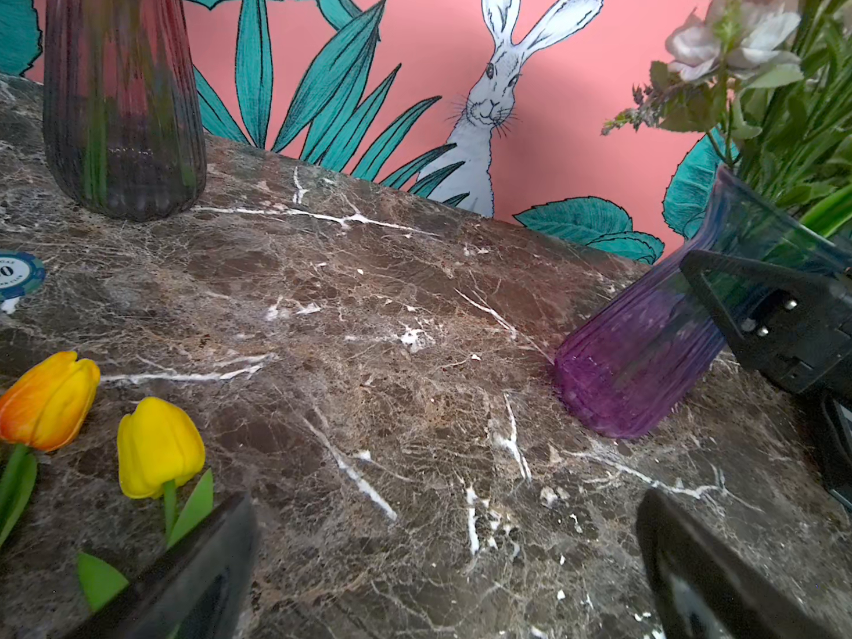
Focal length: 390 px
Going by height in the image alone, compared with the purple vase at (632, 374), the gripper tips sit lower.
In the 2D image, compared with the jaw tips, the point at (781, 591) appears lower.
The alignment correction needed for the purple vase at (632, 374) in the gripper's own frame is 153 mm to the right and 112 mm down.
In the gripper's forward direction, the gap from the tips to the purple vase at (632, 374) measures 191 mm.
